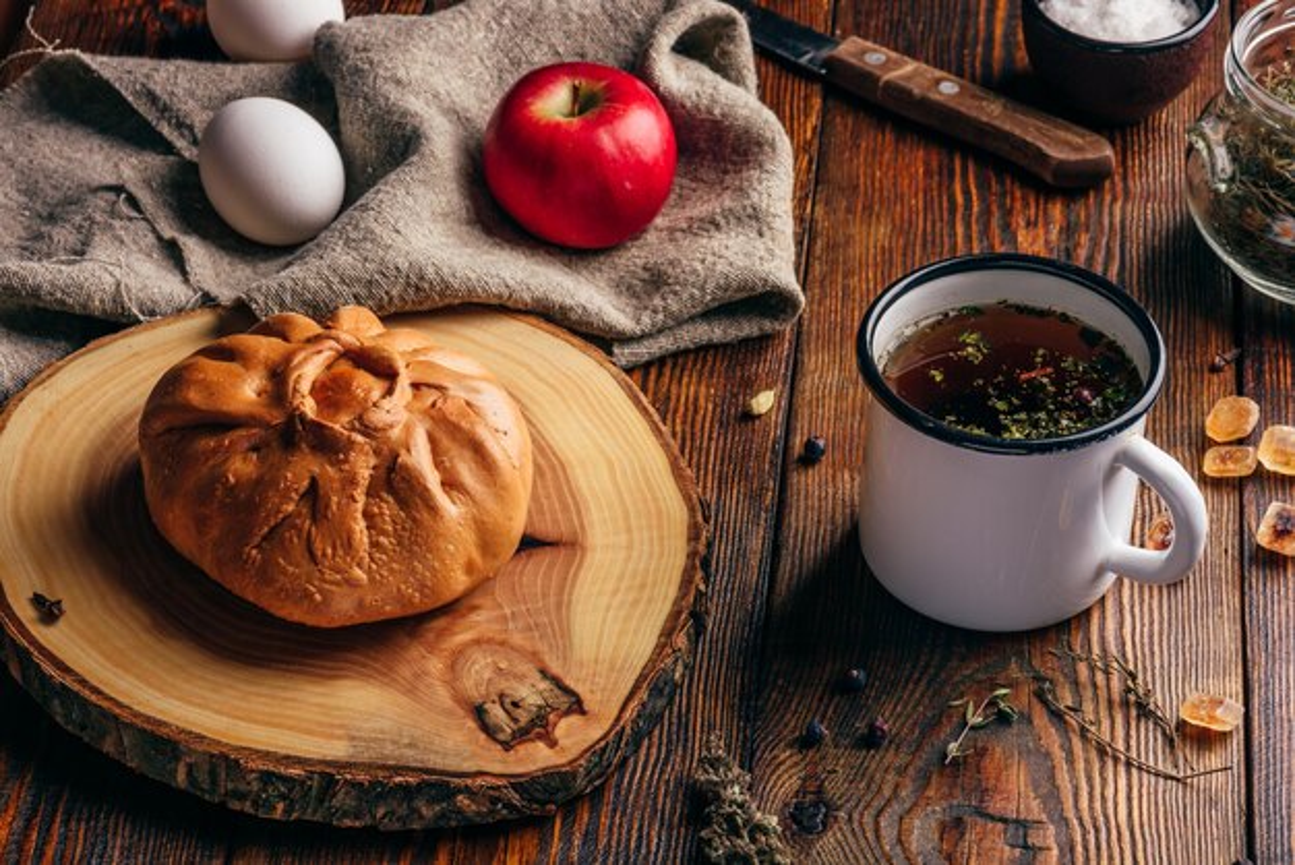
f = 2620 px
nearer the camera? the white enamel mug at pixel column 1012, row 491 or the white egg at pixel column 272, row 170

white enamel mug

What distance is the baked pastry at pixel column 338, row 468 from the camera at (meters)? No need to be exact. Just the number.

0.73

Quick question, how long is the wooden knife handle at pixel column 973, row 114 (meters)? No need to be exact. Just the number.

0.11

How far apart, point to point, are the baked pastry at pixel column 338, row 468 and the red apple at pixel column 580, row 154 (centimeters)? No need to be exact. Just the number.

18

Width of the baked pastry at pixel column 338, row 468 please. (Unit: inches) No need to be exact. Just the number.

4

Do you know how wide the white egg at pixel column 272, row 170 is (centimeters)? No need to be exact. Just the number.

4

